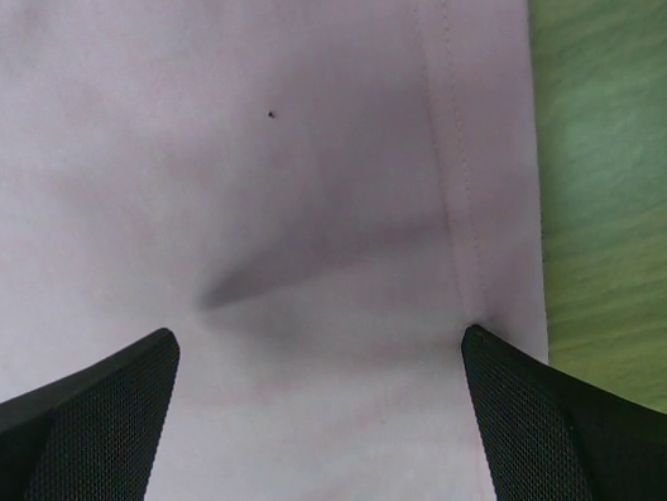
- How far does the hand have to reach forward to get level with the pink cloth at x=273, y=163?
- 2.7 centimeters
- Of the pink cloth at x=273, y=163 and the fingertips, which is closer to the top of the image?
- the pink cloth at x=273, y=163
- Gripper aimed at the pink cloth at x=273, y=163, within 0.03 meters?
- nope
